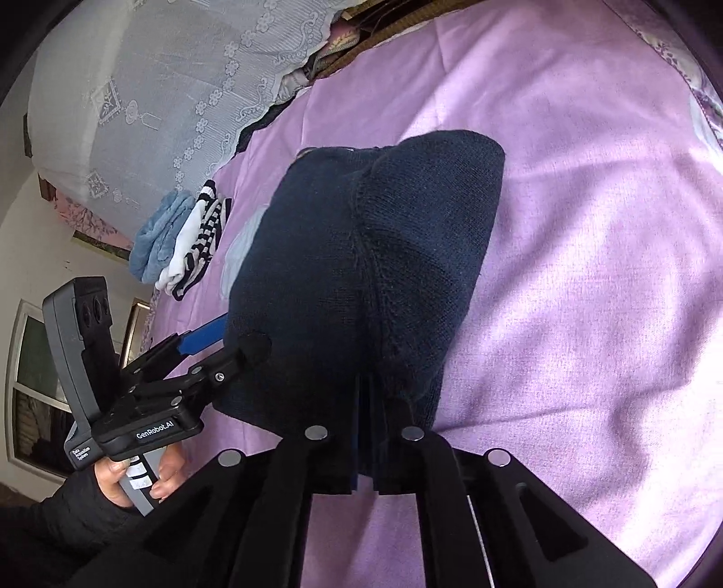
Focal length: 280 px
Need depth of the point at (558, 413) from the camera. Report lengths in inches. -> That's 3.4 inches.
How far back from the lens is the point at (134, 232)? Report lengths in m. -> It's about 0.946 meters away.
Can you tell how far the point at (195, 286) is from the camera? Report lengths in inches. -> Approximately 20.7 inches.
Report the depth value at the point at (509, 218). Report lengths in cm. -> Approximately 12.8 centimeters.
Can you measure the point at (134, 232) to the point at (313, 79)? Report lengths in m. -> I get 1.078 meters.
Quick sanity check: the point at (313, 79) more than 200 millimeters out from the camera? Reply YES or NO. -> YES
